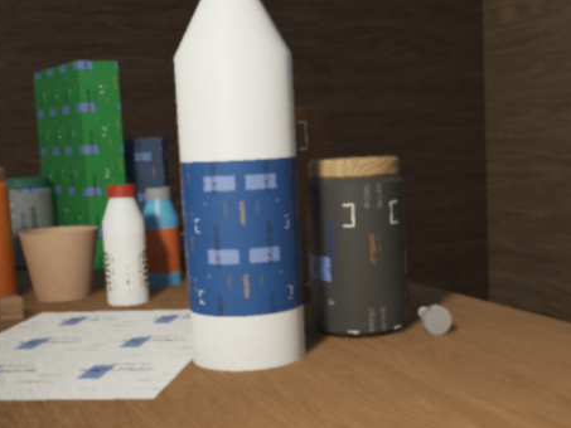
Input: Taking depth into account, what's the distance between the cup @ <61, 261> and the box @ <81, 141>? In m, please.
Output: 0.272
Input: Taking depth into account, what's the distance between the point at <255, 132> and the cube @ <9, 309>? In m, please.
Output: 0.382
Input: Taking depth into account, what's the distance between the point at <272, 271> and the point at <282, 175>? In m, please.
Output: 0.071
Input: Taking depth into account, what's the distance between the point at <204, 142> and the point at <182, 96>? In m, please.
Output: 0.042
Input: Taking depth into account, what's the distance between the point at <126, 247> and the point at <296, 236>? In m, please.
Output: 0.315
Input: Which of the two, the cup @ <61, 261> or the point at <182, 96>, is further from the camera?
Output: cup @ <61, 261>
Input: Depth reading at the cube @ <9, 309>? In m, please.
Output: 0.855
